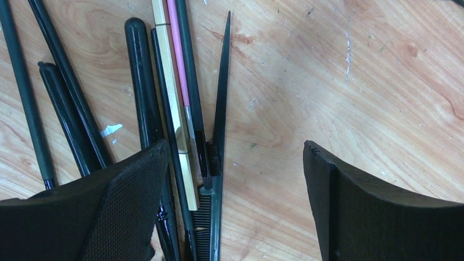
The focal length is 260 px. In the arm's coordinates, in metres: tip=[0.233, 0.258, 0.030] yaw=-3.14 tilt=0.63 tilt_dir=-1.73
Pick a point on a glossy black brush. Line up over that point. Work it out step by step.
Glossy black brush: at (31, 111)
Where the gripper would land: (234, 137)
Gap right in the image ≈ -0.114 m
Gap up in the image ≈ 0.020 m
Image right, in the arm's axes = (cos(yaw), sin(yaw)) = (cos(-3.14), sin(-3.14)) = (-1.000, -0.002)
Image up, in the arm's axes = (-sin(yaw), cos(yaw)) = (0.002, -1.000)
Move = gap right * image right + gap up * image up = -0.114 * (-1.000, -0.002) + 0.020 * (0.002, -1.000) = (0.114, -0.020) m
Target = tip + move = (0.233, 0.258) + (0.114, -0.020) = (0.347, 0.238) m
Distance to move = sqrt(0.114^2 + (-0.020)^2) = 0.116 m
Lined up already (within 0.02 m)? 0.116 >= 0.02, so no
